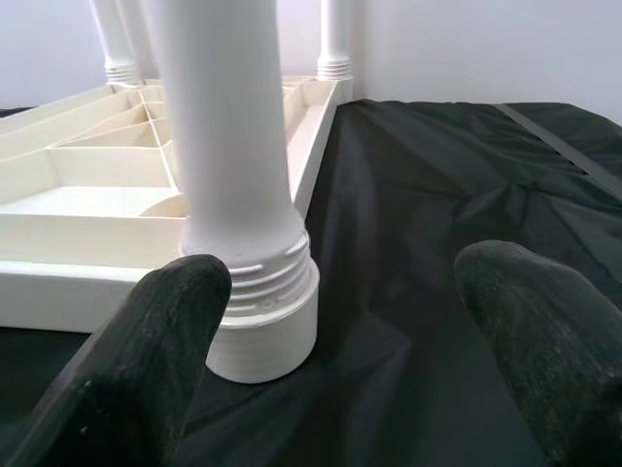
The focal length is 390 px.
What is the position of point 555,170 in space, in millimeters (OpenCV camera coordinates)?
(221, -51, 354)

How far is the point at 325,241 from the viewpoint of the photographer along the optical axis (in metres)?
0.273

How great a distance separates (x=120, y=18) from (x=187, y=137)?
1.845 ft

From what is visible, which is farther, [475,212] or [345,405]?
[475,212]

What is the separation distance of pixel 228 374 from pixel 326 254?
11.2 centimetres

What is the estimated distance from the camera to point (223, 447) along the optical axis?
0.487ft

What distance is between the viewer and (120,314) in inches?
2.65

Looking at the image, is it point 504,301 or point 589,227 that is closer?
point 504,301

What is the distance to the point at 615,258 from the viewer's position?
25.0cm

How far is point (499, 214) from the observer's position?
0.296 m

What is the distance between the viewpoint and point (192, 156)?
0.441 feet

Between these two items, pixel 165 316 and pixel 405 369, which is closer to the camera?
pixel 165 316

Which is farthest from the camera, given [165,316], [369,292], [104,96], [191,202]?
[104,96]

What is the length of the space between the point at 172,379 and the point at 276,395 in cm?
11.3

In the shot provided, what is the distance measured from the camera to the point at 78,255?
0.207 m

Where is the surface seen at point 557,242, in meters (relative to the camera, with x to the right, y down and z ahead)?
(0.167, 0.011, 0.265)

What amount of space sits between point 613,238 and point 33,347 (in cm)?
35.0

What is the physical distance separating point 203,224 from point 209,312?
61 mm

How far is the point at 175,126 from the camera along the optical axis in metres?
0.134

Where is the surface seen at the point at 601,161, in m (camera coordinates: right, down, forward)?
(0.279, -0.064, 0.378)

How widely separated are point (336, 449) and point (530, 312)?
108mm

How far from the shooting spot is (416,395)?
6.63 inches

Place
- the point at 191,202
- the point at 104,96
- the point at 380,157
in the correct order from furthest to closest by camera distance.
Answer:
1. the point at 104,96
2. the point at 380,157
3. the point at 191,202
